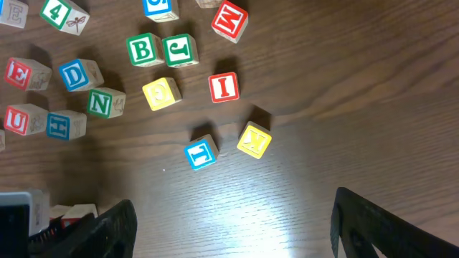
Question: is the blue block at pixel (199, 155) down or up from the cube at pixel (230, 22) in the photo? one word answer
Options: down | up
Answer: down

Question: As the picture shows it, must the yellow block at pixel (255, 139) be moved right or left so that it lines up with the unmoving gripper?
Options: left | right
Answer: left

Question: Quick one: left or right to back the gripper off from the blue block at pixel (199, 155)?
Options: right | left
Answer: right

